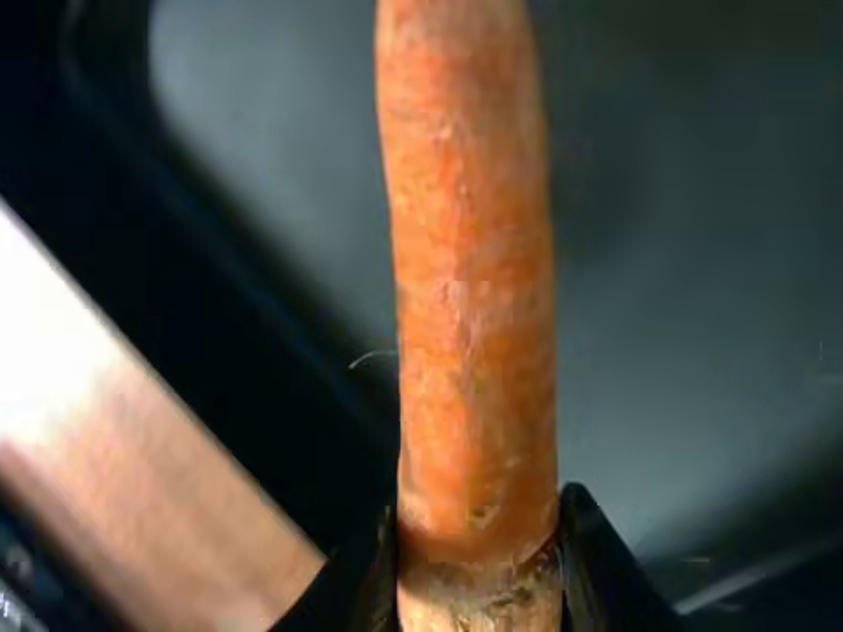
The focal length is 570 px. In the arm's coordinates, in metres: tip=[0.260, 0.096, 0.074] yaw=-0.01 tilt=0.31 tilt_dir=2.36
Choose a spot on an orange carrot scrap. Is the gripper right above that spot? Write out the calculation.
Orange carrot scrap: pixel (469, 334)
Going straight down, the gripper lands at: (480, 518)
Offset right in the picture ≈ 0.002 m
Offset up in the picture ≈ 0.036 m
Picture right, in the arm's axes = (cos(yaw), sin(yaw)) = (cos(-0.01), sin(-0.01)) = (1.000, -0.010)
Picture up, in the arm's axes = (-sin(yaw), cos(yaw)) = (0.010, 1.000)
Move = offset right × picture right + offset up × picture up = 0.002 × (1.000, -0.010) + 0.036 × (0.010, 1.000) = (0.002, 0.036) m
Target = tip + move = (0.260, 0.096) + (0.002, 0.036) = (0.262, 0.132) m
Length of the move = √(0.002² + 0.036²) = 0.036 m
Lined up (within 0.02 m)? 0.036 ≥ 0.02, so no
